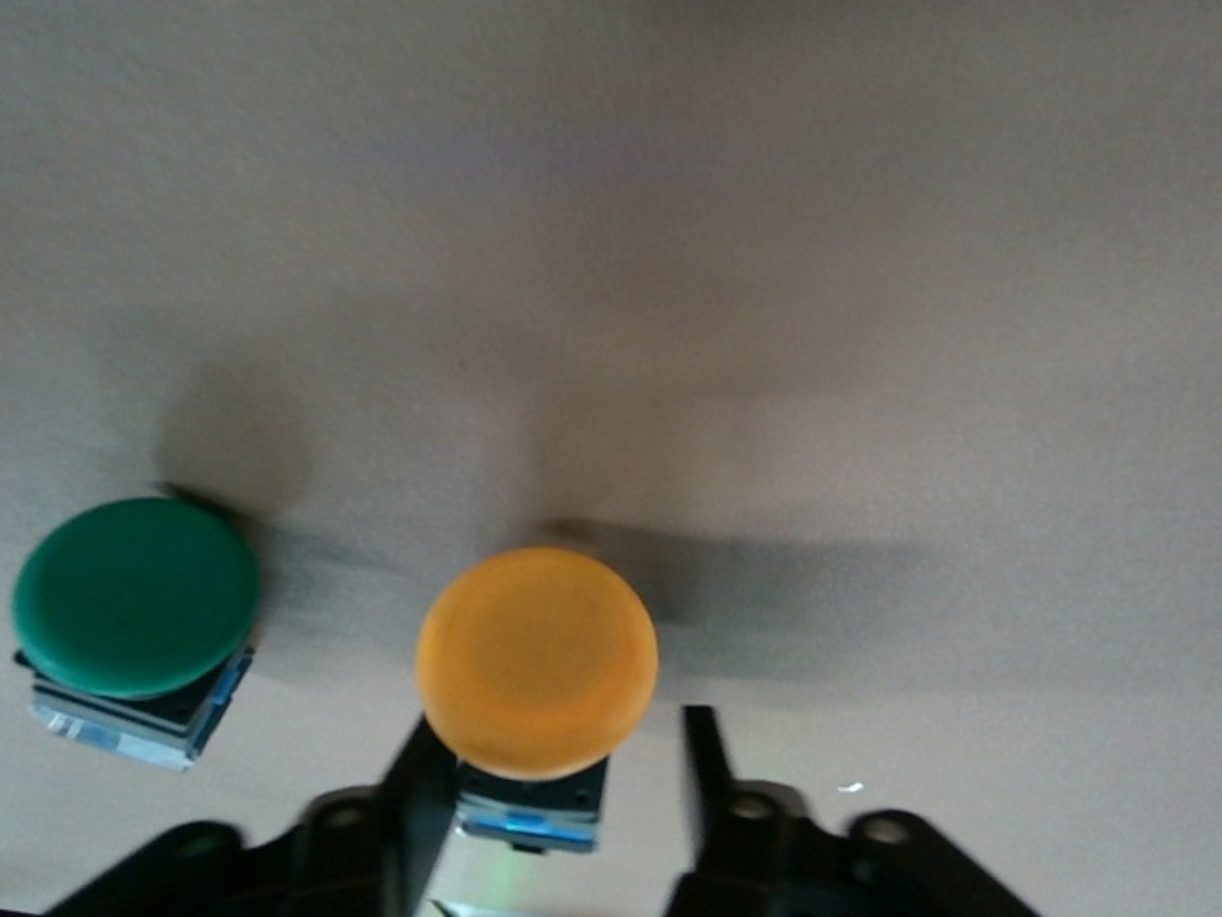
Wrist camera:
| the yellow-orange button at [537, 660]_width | 0.036m |
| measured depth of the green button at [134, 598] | 0.132m |
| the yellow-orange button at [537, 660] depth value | 0.112m |
